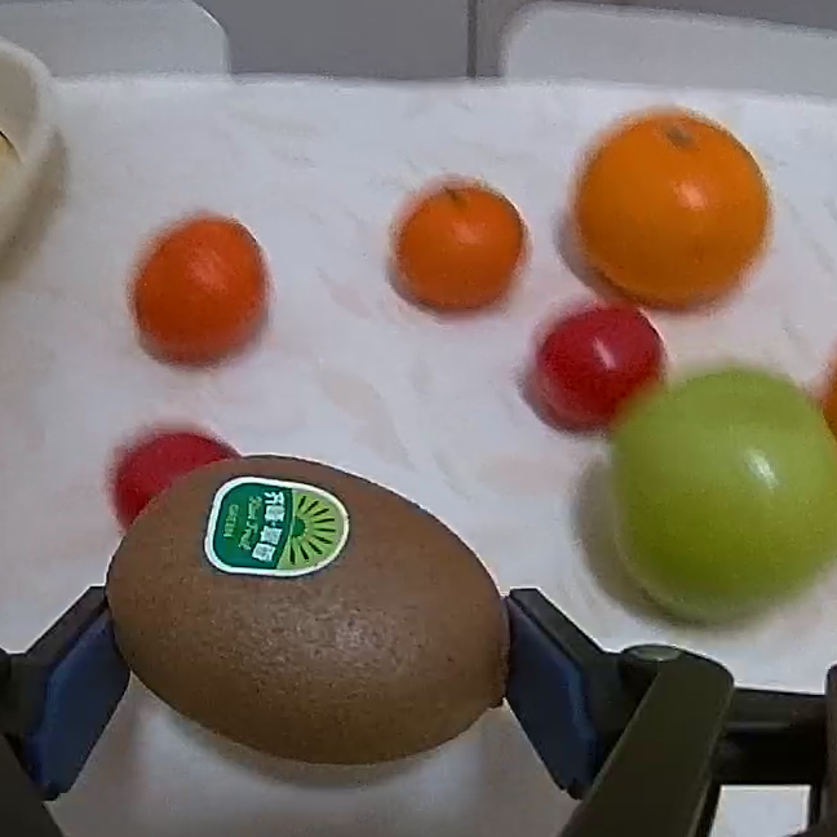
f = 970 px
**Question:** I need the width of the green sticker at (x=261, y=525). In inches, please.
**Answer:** Around 0.8 in

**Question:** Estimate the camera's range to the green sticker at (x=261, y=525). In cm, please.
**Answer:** Around 12.8 cm

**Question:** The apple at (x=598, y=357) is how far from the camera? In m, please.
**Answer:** Around 0.218 m

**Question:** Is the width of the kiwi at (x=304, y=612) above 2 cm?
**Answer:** Yes

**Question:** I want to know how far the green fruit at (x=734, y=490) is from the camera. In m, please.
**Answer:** Around 0.165 m

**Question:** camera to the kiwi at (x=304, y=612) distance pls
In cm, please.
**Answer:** Around 11.9 cm

